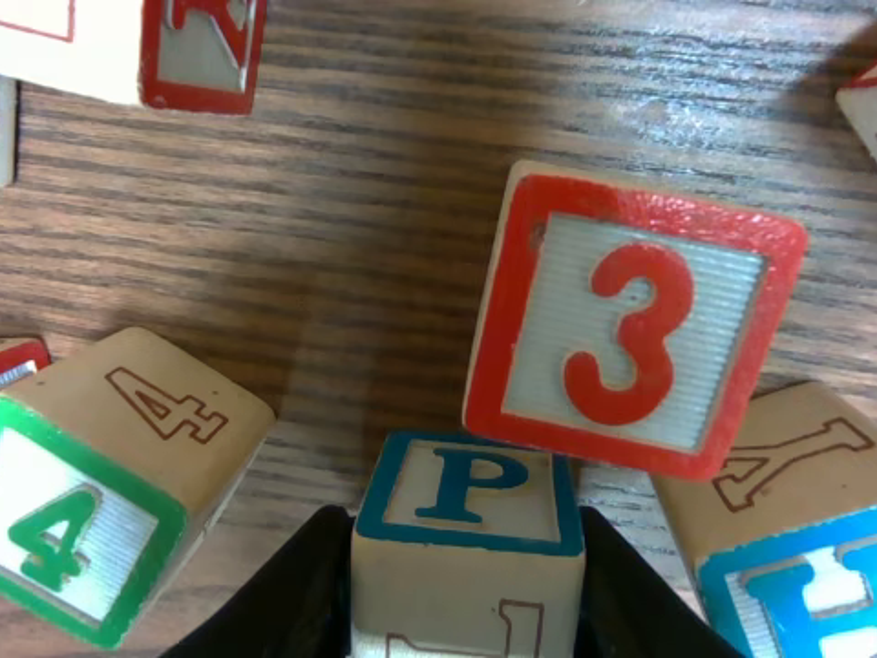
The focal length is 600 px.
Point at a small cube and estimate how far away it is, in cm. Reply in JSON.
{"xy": [468, 540], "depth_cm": 7.4}
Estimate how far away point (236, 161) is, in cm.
9.3
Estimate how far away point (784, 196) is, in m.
0.085
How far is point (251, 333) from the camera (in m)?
0.101
